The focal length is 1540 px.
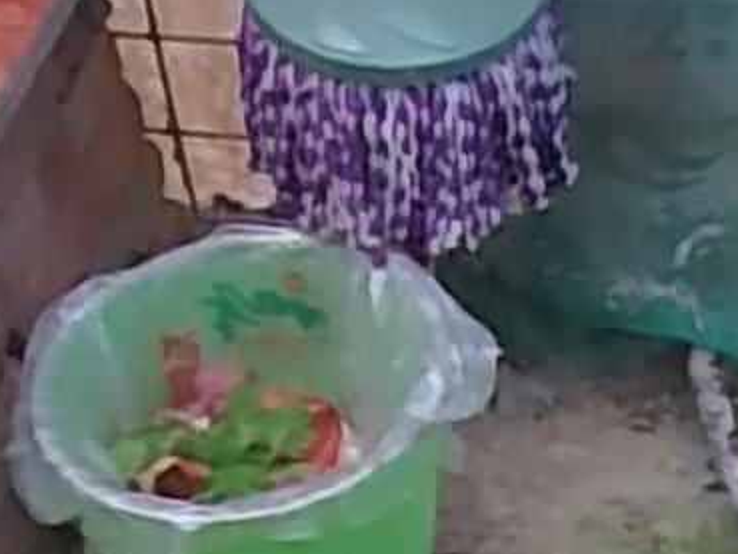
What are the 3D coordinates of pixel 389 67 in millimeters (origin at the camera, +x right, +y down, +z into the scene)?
(10, -103, 749)

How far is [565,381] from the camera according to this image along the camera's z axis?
100.2 centimetres

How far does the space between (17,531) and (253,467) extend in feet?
0.544

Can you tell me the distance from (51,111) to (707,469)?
45.7 cm

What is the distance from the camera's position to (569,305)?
965mm

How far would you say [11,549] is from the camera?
900 mm

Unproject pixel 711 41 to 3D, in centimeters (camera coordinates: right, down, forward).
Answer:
(20.7, -14.3, 92.0)

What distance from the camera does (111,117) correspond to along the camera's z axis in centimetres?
101.2

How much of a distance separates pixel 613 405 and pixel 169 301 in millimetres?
316

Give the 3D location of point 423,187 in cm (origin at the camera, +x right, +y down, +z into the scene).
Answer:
(2.8, -4.6, 79.1)

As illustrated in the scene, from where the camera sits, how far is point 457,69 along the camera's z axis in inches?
29.58

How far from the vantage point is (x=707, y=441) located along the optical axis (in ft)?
3.109

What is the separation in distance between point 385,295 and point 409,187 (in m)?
0.067

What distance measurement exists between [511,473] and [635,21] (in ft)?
0.951

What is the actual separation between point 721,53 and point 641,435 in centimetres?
24.9

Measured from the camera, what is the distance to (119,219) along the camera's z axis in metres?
1.011

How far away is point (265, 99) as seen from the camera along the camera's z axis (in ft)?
2.632

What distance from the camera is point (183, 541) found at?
27.46 inches
